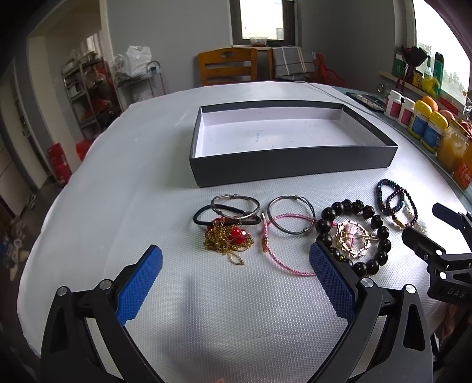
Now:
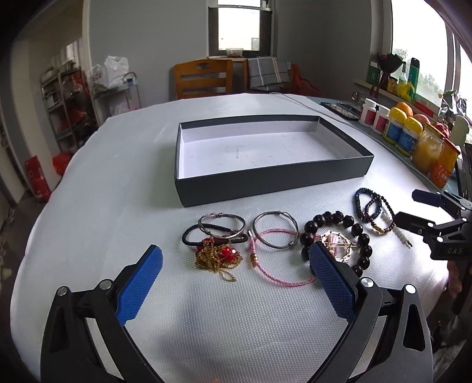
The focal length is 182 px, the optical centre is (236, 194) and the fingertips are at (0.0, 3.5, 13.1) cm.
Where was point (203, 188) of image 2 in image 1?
[219, 168]
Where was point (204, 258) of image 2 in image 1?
[212, 238]
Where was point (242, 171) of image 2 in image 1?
[260, 151]
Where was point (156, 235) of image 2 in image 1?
[168, 216]
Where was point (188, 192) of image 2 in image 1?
[204, 172]
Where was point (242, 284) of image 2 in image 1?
[250, 269]
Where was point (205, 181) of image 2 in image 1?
[221, 161]
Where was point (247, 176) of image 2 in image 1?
[265, 157]
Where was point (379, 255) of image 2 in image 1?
[398, 250]
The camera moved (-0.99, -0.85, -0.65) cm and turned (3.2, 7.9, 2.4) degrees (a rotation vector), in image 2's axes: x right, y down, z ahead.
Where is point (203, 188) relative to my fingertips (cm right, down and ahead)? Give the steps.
Match in image 1: (219, 168)
Lens distortion: small
Without the rotation = (219, 168) rotated by (-3.2, -7.9, -2.4) degrees = (192, 179)
Disparity in x = 192 - 203 = -11 px
Pixels from centre = 192 - 236 = -44 px
Depth = (focal length · move right - pixels from centre · move ahead) / disparity = (182 · (-0.99) - (-44) · (-0.65)) / (-11) = (-180.18 - 28.6) / (-11) = -208.78 / (-11) = 19.0 cm
Right of the camera = (x - centre x) · depth / focal length = (203 - 236) · 19.0 / 182 = -3.4 cm
Down from the camera = (y - centre y) · depth / focal length = (188 - 194) · 19.0 / 182 = -0.6 cm
Offset = (right, down, depth) - fingertips = (-3.4, -0.6, 19.0) - (0.0, 3.5, 13.1) = (-3.4, -4.1, 5.9) cm
Would the fingertips close on that exact spot? no
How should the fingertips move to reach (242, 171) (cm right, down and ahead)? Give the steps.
Match in image 1: (260, 151)
Lens distortion: too large to triangulate
Depth ≈ 18.5 cm
Right of the camera = (x - centre x) · depth / focal length = (242 - 236) · 18.5 / 182 = 0.6 cm
Down from the camera = (y - centre y) · depth / focal length = (171 - 194) · 18.5 / 182 = -2.3 cm
Offset = (right, down, depth) - fingertips = (0.6, -2.3, 18.5) - (0.0, 3.5, 13.1) = (0.6, -5.8, 5.4) cm
Would the fingertips close on that exact spot? no
